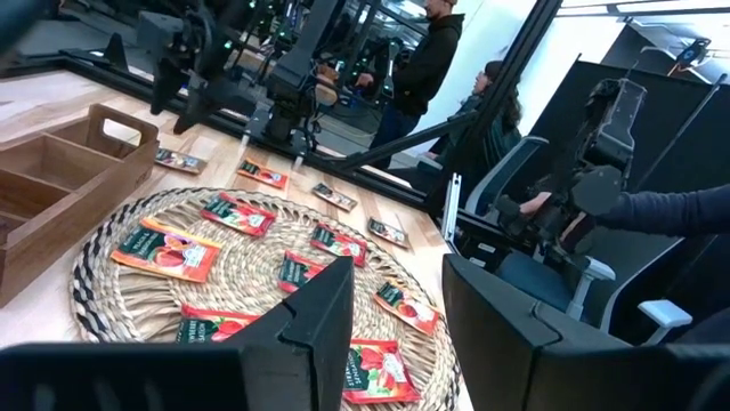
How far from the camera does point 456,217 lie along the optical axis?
2.776 ft

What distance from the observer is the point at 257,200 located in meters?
0.50

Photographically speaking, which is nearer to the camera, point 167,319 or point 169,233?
point 167,319

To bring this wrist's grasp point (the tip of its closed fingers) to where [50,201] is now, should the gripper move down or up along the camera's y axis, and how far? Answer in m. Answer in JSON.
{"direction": "up", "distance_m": 0.025}

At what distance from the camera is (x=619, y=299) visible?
1213 millimetres

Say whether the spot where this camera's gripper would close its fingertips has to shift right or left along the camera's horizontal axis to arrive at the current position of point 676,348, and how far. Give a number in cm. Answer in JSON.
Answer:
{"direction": "right", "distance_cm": 2.0}

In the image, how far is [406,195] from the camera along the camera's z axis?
0.82m

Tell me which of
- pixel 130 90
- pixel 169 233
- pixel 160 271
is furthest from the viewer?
pixel 130 90

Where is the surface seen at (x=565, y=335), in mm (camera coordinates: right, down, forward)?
(33, 21, 61)

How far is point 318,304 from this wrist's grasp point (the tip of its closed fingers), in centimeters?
4.1

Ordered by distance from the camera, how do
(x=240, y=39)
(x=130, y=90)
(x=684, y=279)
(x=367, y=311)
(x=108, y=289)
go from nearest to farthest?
(x=108, y=289) → (x=367, y=311) → (x=240, y=39) → (x=130, y=90) → (x=684, y=279)

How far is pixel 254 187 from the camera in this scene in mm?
552

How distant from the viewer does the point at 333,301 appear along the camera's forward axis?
7.5 centimetres

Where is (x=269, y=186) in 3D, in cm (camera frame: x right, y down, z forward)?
(-15.2, -3.5, 57.5)

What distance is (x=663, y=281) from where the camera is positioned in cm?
112.8

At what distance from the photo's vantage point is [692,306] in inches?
41.00

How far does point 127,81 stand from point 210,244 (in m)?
0.48

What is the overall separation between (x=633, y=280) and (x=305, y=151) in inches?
43.88

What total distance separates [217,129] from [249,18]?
0.919ft

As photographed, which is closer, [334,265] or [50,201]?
[334,265]

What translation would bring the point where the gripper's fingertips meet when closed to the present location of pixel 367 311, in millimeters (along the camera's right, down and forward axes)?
(-9, 92, 293)

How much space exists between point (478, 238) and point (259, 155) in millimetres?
529

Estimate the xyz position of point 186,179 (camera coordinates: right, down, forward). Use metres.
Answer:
(-0.237, -0.038, 0.483)

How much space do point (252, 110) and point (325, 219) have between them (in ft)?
0.59

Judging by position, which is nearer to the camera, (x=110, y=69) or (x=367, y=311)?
(x=367, y=311)

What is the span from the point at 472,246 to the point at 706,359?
879 millimetres

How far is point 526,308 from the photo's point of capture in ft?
0.23
